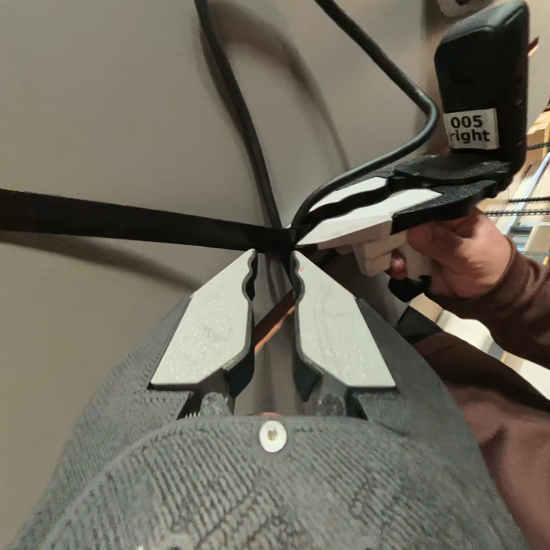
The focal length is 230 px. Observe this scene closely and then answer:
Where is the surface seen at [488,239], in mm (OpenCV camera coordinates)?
(172, -28, 185)

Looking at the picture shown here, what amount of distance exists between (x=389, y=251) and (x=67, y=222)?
0.198 m

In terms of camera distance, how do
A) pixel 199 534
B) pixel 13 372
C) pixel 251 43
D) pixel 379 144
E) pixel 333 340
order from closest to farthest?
pixel 199 534 < pixel 333 340 < pixel 13 372 < pixel 251 43 < pixel 379 144

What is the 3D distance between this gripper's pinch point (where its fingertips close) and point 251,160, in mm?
70

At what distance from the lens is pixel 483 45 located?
134 millimetres

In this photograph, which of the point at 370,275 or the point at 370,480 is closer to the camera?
the point at 370,480

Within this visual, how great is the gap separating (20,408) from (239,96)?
0.691 ft

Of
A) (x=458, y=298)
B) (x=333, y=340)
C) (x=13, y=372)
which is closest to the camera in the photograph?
(x=333, y=340)

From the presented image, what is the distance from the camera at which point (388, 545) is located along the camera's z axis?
1.46 inches

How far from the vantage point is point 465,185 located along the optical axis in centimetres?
15.7

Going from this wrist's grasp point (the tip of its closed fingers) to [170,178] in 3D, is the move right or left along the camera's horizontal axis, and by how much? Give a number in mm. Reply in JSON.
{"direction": "left", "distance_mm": 63}

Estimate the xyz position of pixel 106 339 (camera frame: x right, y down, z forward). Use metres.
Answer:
(-0.097, 0.037, 0.133)

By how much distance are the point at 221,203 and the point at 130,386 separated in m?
0.124

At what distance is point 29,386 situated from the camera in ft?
0.384

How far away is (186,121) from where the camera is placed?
5.44 inches

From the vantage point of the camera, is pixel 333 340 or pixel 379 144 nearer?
pixel 333 340

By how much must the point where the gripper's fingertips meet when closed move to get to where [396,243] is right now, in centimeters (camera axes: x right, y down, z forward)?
(9.3, -0.9, 2.4)

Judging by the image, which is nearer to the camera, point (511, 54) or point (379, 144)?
point (511, 54)

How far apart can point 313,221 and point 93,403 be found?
0.166 m

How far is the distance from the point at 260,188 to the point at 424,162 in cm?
14.1

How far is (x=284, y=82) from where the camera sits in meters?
0.170

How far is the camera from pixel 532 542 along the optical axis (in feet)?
0.514

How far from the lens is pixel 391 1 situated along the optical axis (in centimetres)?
21.8

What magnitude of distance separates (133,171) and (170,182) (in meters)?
0.019

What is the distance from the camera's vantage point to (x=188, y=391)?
6.3 cm

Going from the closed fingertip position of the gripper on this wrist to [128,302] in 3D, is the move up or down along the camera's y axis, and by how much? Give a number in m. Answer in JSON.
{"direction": "down", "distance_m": 0.031}

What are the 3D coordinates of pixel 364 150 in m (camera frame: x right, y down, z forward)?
(0.090, -0.125, 0.232)
